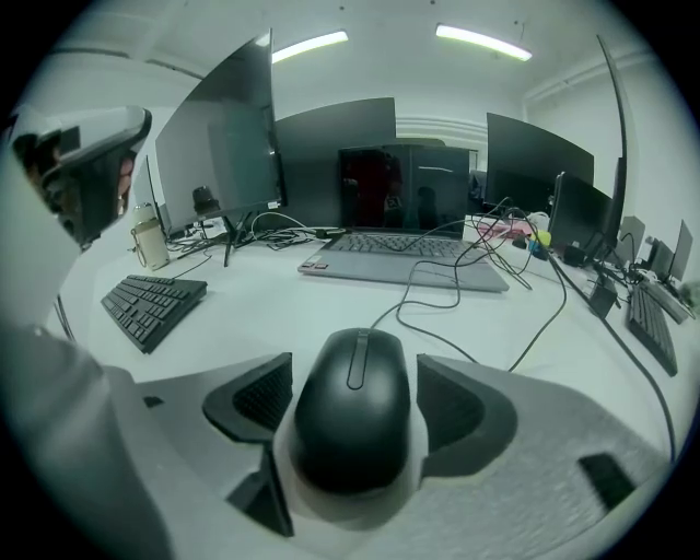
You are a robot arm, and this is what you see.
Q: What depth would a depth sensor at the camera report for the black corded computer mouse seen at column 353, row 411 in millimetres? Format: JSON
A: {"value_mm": 64}
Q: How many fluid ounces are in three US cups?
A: There are 24 US fluid ounces in three US cups.
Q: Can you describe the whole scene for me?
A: This is a wide fisheye view of a white office desk with an open laptop, several monitors, keyboards and tangled cables. A black computer mouse sits between the gripper's jaws in the foreground, and a pale bottle stands on the left. Two bright strip lights are on the ceiling.
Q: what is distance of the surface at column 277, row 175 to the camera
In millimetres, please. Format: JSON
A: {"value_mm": 244}
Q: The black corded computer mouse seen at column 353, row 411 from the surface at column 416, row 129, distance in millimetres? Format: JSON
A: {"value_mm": 3712}
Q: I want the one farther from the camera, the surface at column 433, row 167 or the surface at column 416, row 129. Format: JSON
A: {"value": "surface at column 416, row 129"}
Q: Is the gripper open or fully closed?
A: The gripper isn't fully closed; its jaws are apart, with a black mouse between them.
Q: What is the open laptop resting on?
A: The open laptop is resting on a white desk.
